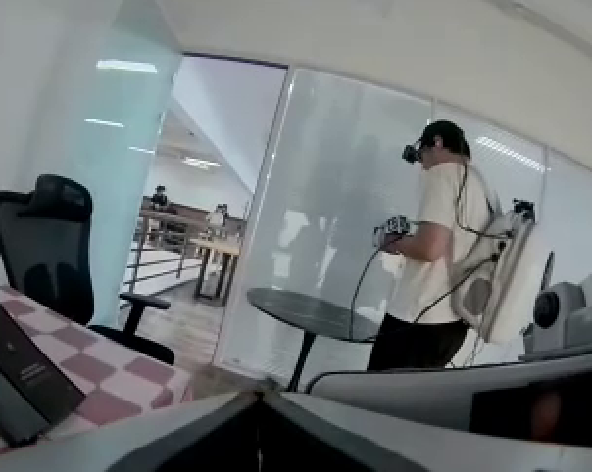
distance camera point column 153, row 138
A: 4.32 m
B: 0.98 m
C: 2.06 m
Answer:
C
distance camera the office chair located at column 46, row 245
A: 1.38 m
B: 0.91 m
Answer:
B
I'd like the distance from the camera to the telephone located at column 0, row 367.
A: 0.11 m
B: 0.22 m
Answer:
B
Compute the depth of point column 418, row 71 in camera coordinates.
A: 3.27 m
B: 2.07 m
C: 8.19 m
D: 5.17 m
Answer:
B
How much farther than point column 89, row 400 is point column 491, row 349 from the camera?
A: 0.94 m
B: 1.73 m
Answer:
B
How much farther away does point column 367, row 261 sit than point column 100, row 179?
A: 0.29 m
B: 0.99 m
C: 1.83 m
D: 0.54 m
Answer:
D
